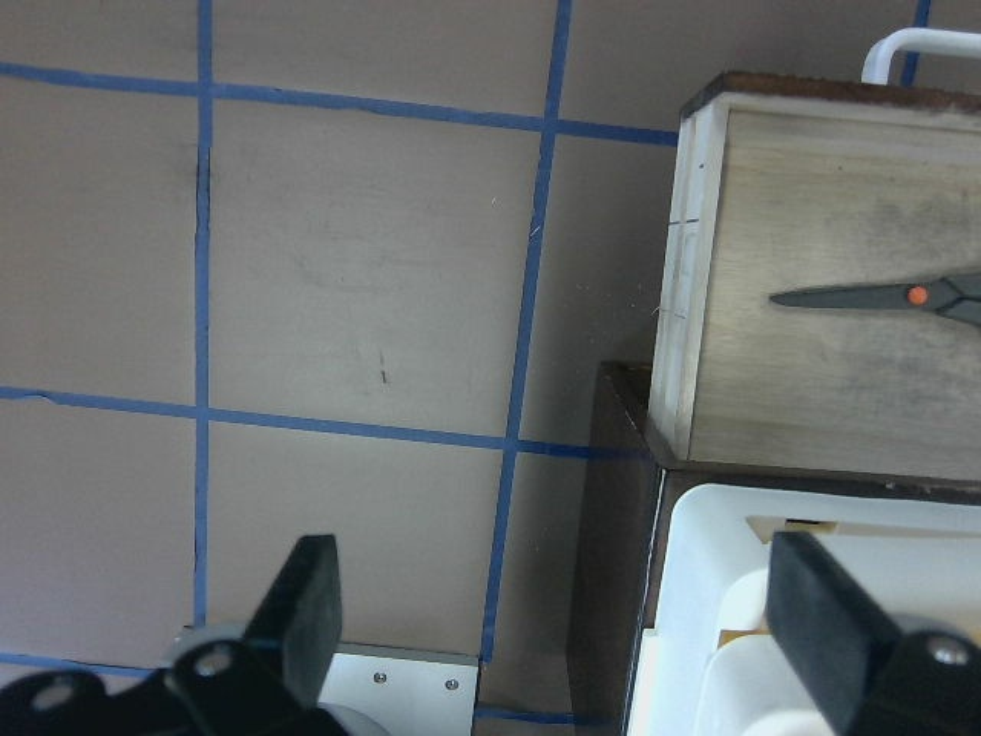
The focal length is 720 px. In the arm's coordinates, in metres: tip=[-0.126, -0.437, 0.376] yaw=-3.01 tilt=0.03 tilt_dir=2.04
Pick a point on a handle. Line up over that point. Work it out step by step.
Handle: at (911, 39)
Spot straight below the gripper: (523, 296)
Offset right in the picture ≈ 0.188 m
Offset up in the picture ≈ 0.145 m
Picture right, in the arm's axes = (cos(yaw), sin(yaw)) = (cos(-3.01), sin(-3.01)) = (-0.991, -0.131)
Picture up, in the arm's axes = (-sin(yaw), cos(yaw)) = (0.131, -0.991)
Move = offset right * picture right + offset up * picture up = 0.188 * (-0.991, -0.131) + 0.145 * (0.131, -0.991) = (-0.167, -0.168) m
New position = tip + move = (-0.126, -0.437) + (-0.167, -0.168) = (-0.293, -0.605) m
Distance to move = sqrt((-0.167)^2 + (-0.168)^2) = 0.237 m
Lined up already (within 0.02 m)? 0.237 >= 0.02, so no
